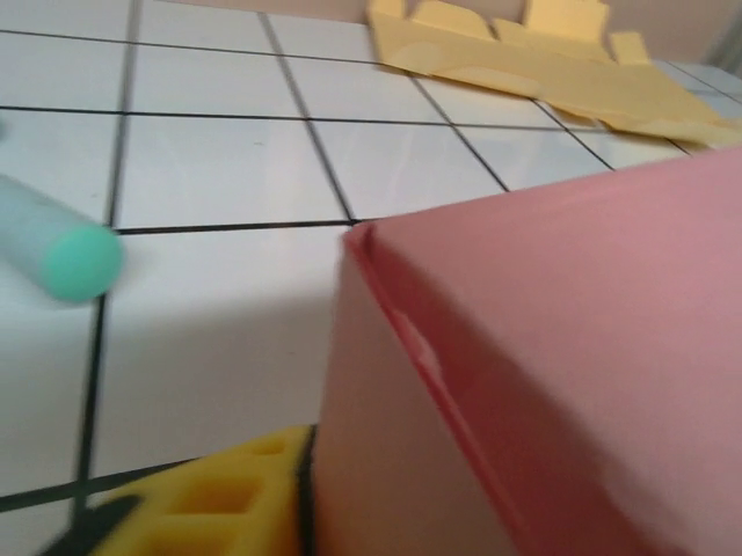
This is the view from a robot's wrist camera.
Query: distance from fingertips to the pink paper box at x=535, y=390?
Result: About 52 mm
